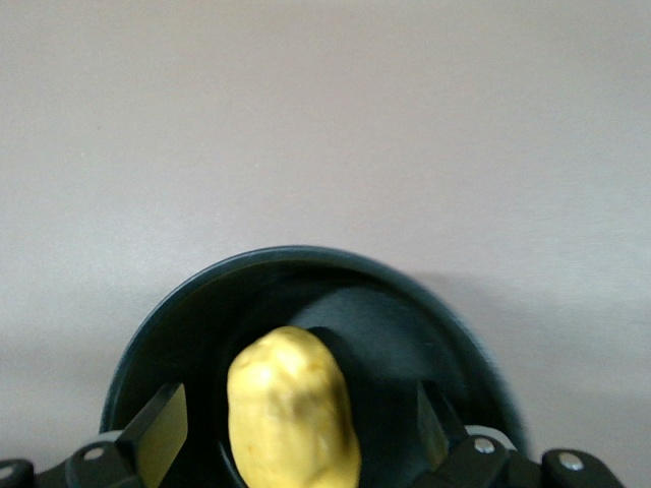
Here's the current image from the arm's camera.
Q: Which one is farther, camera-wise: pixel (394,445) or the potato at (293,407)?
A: Pixel (394,445)
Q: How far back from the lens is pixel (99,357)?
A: 26.6 centimeters
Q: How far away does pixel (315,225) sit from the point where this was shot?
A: 24.4 centimeters
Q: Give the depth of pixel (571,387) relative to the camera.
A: 20.5 centimeters
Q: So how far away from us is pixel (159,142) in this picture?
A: 27.4 centimeters
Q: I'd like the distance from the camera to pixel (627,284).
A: 20.5 centimeters
